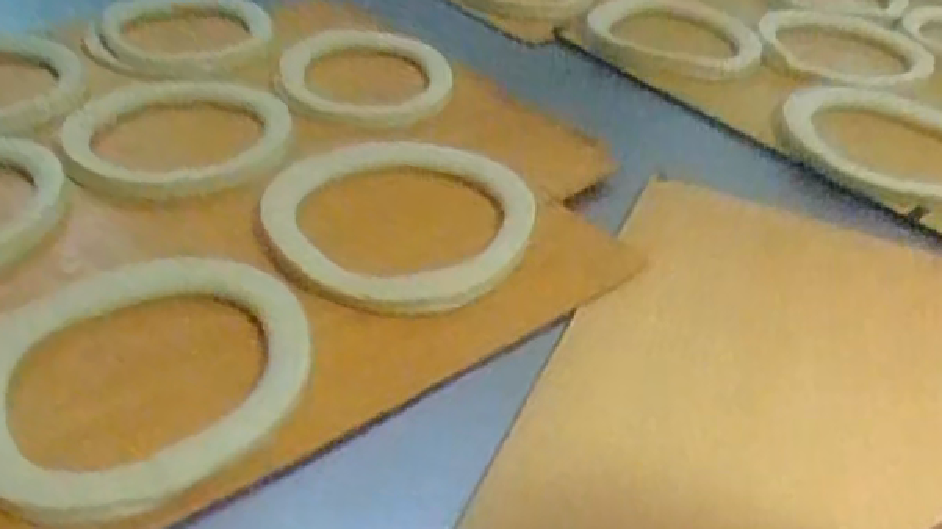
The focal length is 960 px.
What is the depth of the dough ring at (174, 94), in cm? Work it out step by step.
Edge pixels: (58, 137), (292, 137)
Real size ≈ 16.8 cm
Size in the image = 292 - 58 = 234 px
Distance = focal length · real size / size in the image = 960 · 16.8 / 234 = 68.9 cm
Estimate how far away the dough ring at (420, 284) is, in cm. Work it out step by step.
Edge pixels: (259, 226), (534, 226)
Real size ≈ 17.9 cm
Size in the image = 534 - 259 = 275 px
Distance = focal length · real size / size in the image = 960 · 17.9 / 275 = 62.5 cm
